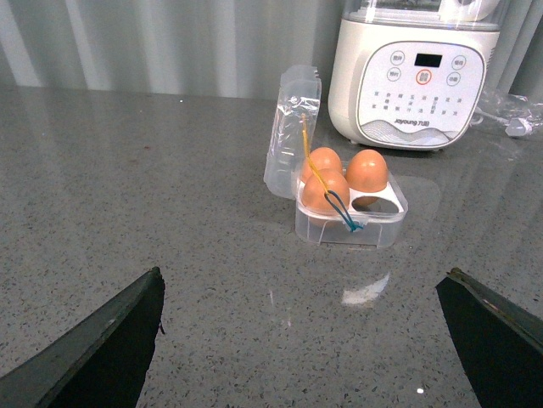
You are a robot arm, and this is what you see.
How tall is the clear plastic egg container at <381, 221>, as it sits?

roughly 1.4 inches

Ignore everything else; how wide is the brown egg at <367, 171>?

roughly 1.6 inches

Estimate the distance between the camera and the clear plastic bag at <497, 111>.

roughly 24.9 inches

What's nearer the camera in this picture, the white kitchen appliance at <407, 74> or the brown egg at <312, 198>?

the brown egg

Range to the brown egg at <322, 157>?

roughly 13.1 inches

